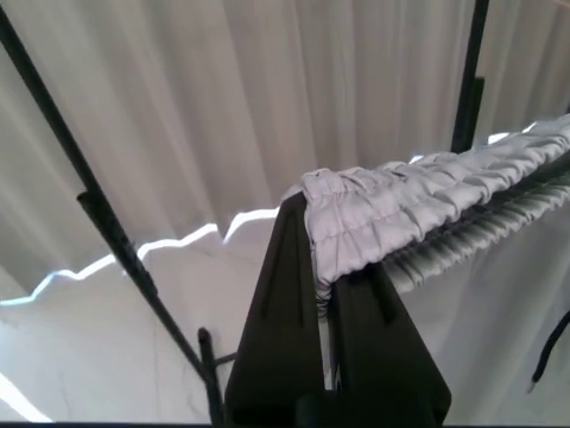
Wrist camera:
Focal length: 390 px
Q1. In three-dimensional space, how far apart are the point at (18, 224) and the point at (246, 145)?
A1. Looks like 0.89 meters.

Q2. What's the straight distance from the point at (336, 124) over to the point at (141, 115)?
A2. They're about 0.71 meters apart.

Q3. What's the distance between the point at (217, 61) and the point at (21, 291)?
A3. Just about 1.18 meters.

Q4. Is the gap between the camera and the point at (246, 145) smaller than 0.78 meters?
A4. nope

Q5. Which of the point at (202, 283) and the point at (217, 61) is at the front, depth-wise?
A5. The nearer one is the point at (217, 61).

